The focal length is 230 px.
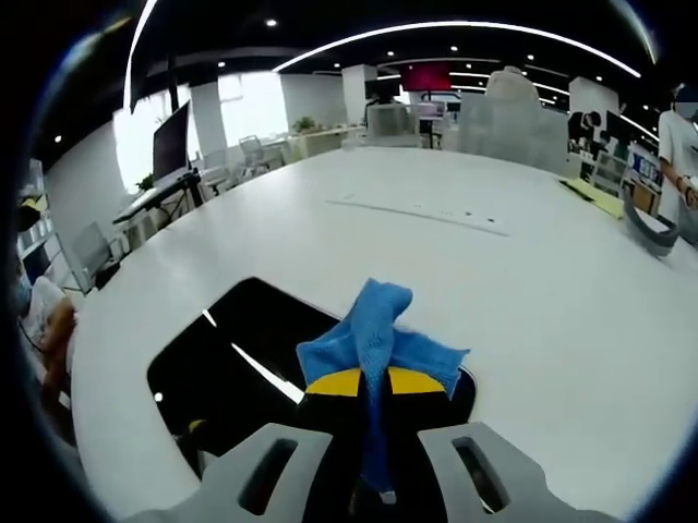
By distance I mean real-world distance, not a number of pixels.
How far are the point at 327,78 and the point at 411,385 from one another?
7.066m

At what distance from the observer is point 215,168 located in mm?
3472

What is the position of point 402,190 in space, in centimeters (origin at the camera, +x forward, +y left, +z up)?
(39.4, -6.9, 14.1)

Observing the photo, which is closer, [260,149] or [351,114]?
[260,149]

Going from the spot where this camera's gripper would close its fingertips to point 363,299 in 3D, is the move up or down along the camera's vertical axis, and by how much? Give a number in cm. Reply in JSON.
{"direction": "up", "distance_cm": 3.6}

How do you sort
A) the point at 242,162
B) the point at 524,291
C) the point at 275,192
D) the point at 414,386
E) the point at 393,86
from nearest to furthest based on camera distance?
the point at 414,386 → the point at 524,291 → the point at 275,192 → the point at 393,86 → the point at 242,162

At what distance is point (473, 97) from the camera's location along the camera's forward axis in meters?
0.639

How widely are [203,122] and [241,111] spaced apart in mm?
886

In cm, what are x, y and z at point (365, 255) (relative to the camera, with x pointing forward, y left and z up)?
(23.8, -0.2, 1.3)

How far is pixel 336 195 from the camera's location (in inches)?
15.95

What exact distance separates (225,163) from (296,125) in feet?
5.362

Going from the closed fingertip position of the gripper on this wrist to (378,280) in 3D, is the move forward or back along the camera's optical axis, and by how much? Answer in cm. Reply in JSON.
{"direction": "forward", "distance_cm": 7.7}

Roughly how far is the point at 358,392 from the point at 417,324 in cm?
9.0

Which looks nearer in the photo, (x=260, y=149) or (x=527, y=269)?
(x=527, y=269)

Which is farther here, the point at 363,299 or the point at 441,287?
the point at 441,287

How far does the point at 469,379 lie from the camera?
0.375 feet

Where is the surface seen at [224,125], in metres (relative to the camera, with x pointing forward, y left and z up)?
(3.319, 2.815, 2.861)

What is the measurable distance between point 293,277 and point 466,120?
0.884 meters

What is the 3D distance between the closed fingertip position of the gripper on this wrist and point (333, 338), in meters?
0.035

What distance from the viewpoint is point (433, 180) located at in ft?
1.433

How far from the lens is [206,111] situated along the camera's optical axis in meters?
2.895

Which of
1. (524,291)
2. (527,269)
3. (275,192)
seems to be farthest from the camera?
(275,192)

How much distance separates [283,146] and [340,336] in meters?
4.697

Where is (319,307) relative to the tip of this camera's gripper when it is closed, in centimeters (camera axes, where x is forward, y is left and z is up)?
(4.9, 4.7, 2.4)

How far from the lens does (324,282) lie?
0.209 metres

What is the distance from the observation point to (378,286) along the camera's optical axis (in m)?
0.142

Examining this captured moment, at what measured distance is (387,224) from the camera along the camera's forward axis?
28.8 cm
